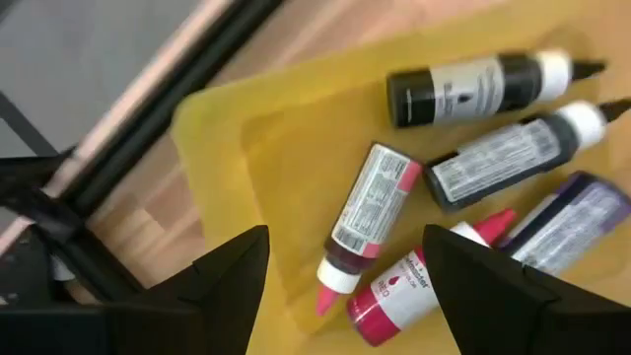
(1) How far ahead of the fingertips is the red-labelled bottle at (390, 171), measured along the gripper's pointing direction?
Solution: 3.0 inches
